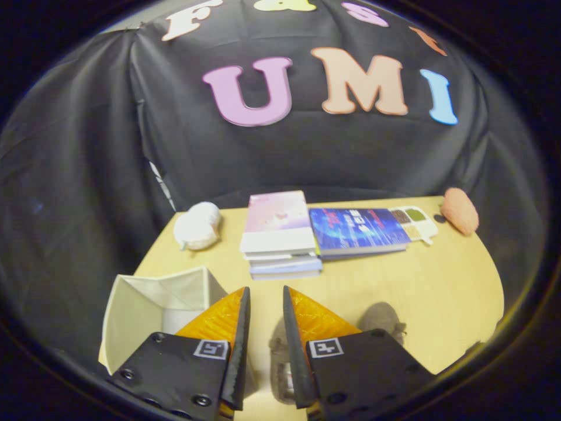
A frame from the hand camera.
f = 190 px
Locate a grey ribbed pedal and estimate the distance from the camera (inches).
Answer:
I don't see the grey ribbed pedal anywhere in the frame.
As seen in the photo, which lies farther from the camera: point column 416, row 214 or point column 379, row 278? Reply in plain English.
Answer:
My answer is point column 416, row 214.
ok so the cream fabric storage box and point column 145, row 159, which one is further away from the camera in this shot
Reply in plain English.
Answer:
Point column 145, row 159 is further.
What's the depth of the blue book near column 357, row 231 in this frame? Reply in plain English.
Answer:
About 18.9 inches.
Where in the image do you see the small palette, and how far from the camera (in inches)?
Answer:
column 415, row 221, 21.5 inches
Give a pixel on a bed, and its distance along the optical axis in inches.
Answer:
I don't see any bed in this image.
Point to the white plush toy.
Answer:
column 196, row 225
